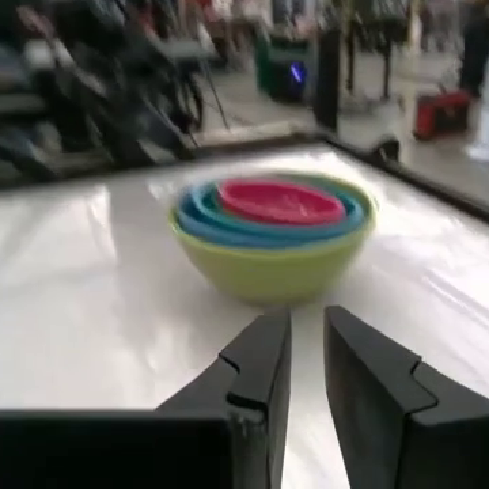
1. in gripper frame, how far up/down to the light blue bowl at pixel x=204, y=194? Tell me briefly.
It's 1.6 in down in the gripper's frame.
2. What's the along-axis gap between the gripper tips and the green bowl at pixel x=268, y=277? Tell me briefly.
8.6 in ahead.
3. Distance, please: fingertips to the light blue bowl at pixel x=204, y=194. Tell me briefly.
12.1 in from the fingertips.
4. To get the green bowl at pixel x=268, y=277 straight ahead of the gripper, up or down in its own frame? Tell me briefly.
Shift down.
